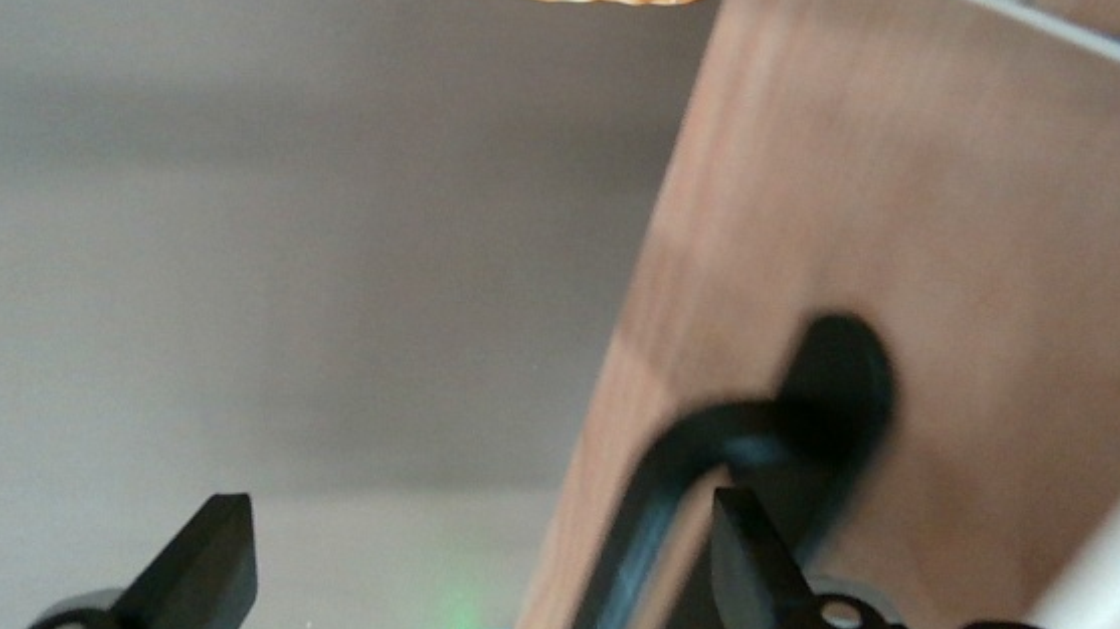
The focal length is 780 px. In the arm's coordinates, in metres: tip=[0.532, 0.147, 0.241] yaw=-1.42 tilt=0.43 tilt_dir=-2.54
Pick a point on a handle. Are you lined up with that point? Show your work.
Handle: at (793, 427)
Going straight down, the gripper lands at: (407, 66)
Error right in the picture ≈ 0.066 m
Error up in the picture ≈ 0.007 m (measured parallel to the ground, though from here the point appears below the landing spot)
Picture right, in the arm's axes = (cos(yaw), sin(yaw)) = (cos(-1.42), sin(-1.42)) = (0.150, -0.989)
Picture up, in the arm's axes = (-sin(yaw), cos(yaw)) = (0.989, 0.150)
Move = error right · picture right + error up · picture up = 0.066 · (0.150, -0.989) + 0.007 · (0.989, 0.150) = (0.017, -0.064) m
New position = tip + move = (0.532, 0.147) + (0.017, -0.064) = (0.549, 0.083) m
Length of the move = √(0.017² + (-0.064)²) = 0.066 m
Lined up (within 0.02 m)? 0.066 ≥ 0.02, so no
